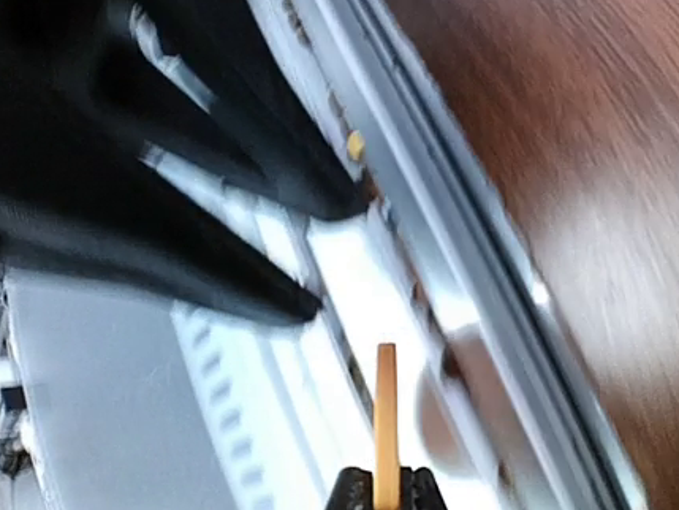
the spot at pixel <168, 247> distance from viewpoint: 69 mm
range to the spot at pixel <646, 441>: 90 mm
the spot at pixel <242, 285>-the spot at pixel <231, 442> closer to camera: The spot at pixel <242, 285>
